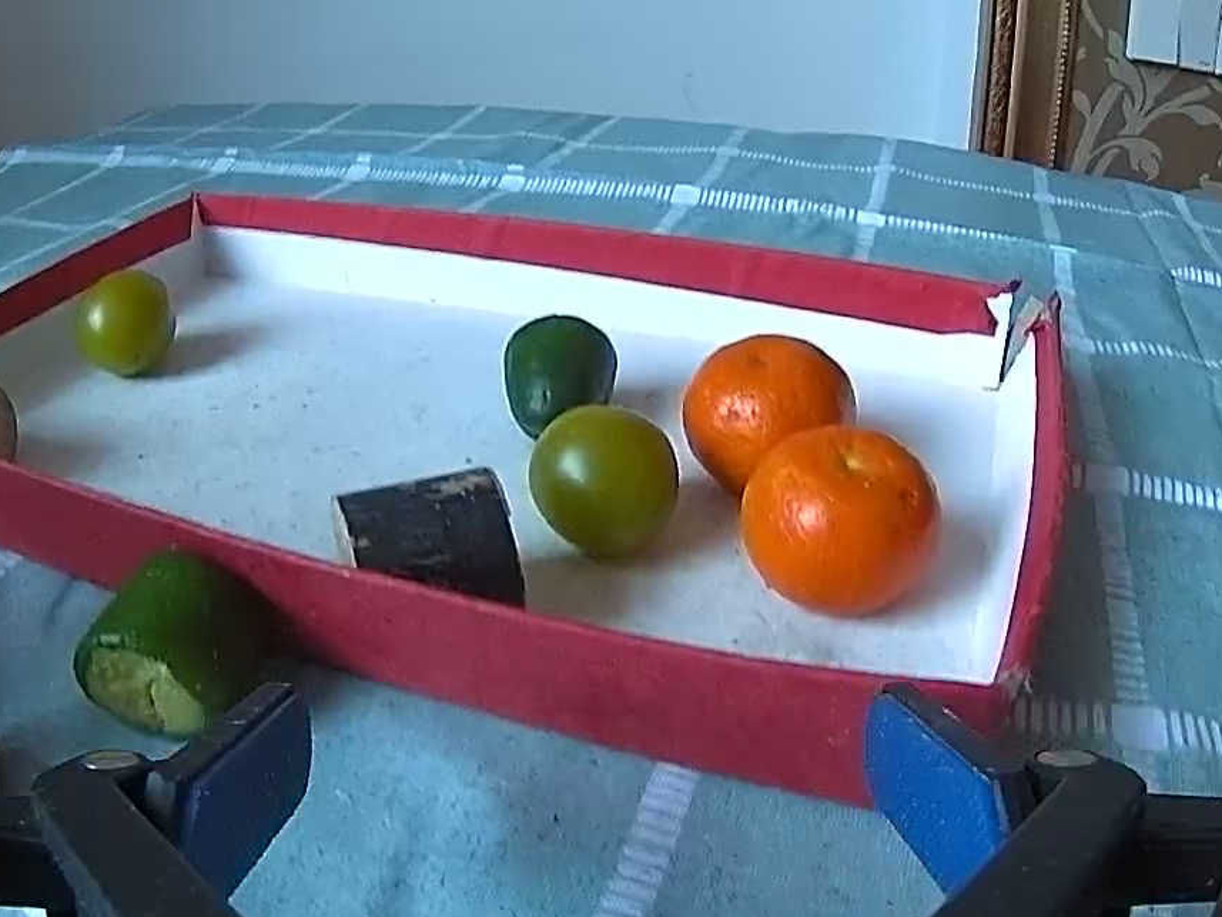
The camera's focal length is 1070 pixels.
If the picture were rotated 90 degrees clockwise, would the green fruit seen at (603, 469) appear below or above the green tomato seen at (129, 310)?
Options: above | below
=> below
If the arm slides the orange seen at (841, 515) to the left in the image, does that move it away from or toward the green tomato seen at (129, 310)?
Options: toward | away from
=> toward
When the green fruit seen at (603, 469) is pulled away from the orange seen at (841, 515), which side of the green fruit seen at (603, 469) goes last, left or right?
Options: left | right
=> right
